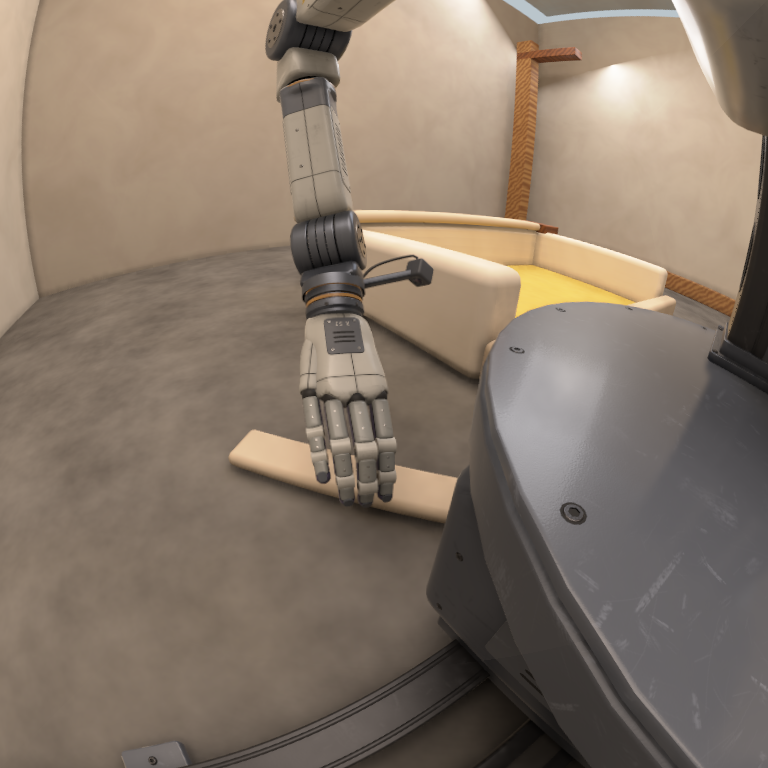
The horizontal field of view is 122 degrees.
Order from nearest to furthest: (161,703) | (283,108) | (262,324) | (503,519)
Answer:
(503,519)
(161,703)
(283,108)
(262,324)

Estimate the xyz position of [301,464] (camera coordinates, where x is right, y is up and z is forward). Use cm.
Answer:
(-10.3, -10.0, 43.4)

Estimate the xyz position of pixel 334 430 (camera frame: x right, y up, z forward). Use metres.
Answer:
(-0.039, -0.037, 0.284)

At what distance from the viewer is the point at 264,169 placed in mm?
1712

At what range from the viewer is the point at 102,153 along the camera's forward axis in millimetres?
1152

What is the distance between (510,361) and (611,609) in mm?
126

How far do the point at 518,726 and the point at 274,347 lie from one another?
775 mm

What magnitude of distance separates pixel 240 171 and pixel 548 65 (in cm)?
300.5

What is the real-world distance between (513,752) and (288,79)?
2.233ft

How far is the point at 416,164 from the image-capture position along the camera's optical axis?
221.9cm

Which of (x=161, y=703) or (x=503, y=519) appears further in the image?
(x=161, y=703)

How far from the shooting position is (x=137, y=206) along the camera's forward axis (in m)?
1.41

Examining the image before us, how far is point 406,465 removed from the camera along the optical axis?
0.47 metres

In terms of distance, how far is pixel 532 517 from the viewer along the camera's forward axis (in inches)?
3.45

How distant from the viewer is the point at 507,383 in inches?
5.90

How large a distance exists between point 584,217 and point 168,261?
3.18m

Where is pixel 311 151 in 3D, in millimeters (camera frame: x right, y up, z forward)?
(-78, 251, 327)

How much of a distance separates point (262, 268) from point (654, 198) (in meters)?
2.86

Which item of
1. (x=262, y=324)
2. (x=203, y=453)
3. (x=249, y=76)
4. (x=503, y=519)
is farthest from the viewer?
(x=249, y=76)

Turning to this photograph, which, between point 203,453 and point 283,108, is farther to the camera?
point 203,453

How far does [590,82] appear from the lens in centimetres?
196.6

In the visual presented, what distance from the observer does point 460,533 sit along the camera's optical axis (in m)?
0.17

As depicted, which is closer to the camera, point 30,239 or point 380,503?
point 380,503
